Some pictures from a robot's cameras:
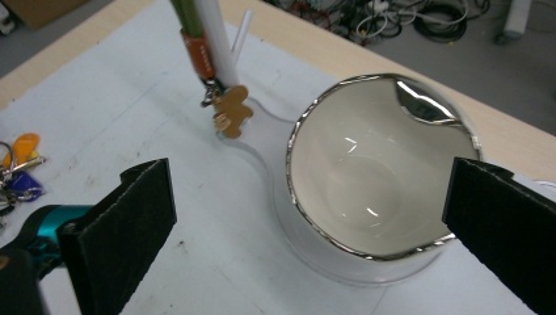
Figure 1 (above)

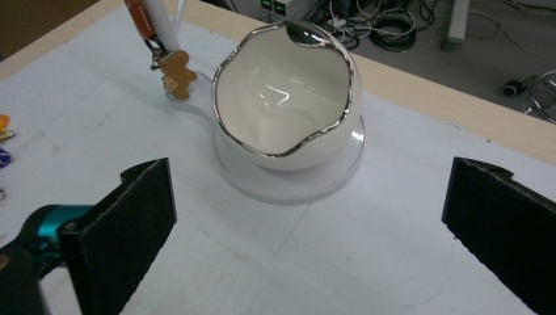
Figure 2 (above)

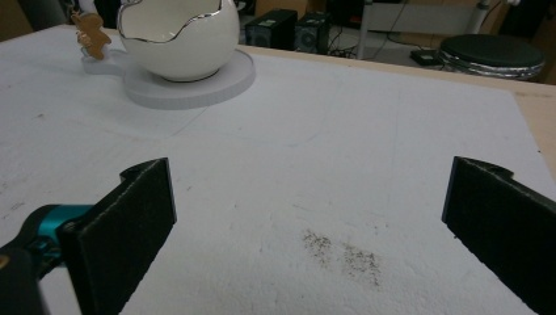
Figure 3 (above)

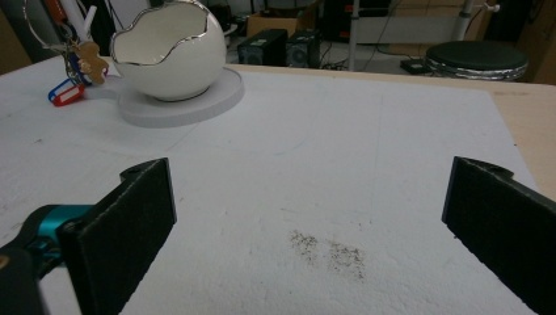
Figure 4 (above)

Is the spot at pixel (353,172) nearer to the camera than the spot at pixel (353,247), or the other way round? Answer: The spot at pixel (353,247)
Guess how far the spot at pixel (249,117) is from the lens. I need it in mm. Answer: 338 millimeters
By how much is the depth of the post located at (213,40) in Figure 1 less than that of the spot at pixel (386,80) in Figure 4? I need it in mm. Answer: 198 millimeters
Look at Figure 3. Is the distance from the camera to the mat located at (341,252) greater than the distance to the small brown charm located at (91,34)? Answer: Nope
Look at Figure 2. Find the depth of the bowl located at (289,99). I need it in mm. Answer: 311 millimeters
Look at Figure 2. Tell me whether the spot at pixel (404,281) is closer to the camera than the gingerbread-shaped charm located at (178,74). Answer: Yep
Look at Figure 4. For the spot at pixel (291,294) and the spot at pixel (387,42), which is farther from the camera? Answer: The spot at pixel (387,42)
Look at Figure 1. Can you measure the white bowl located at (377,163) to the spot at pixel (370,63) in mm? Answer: 171 millimeters
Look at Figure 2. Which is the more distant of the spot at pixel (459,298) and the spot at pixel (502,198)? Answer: The spot at pixel (459,298)
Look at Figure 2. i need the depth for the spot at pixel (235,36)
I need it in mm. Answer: 457 millimeters
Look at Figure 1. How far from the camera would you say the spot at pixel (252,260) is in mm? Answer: 254 millimeters
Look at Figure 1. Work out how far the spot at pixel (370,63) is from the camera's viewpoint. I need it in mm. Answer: 367 millimeters
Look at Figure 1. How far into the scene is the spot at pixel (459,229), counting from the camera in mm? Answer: 88 millimeters
